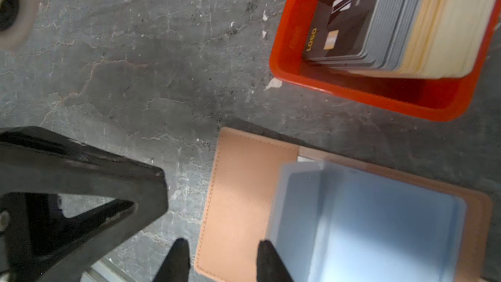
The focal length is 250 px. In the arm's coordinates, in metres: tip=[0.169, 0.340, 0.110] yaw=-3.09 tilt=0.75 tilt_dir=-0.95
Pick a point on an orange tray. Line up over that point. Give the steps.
Orange tray: at (427, 99)
Spot straight below the gripper: (278, 202)
Gap right in the picture ~ 0.085 m
Gap up in the picture ~ 0.059 m
Picture right, in the arm's axes = (cos(yaw), sin(yaw)) = (cos(-3.09), sin(-3.09)) = (-0.999, -0.052)
Picture up, in the arm's axes = (-sin(yaw), cos(yaw)) = (0.052, -0.999)
Move = gap right * picture right + gap up * picture up = 0.085 * (-0.999, -0.052) + 0.059 * (0.052, -0.999) = (-0.082, -0.063) m
Goal = tip + move = (0.169, 0.340) + (-0.082, -0.063) = (0.087, 0.277) m
Distance to move = sqrt((-0.082)**2 + (-0.063)**2) = 0.103 m
Lined up to begin with (within 0.02 m)? 0.103 >= 0.02, so no
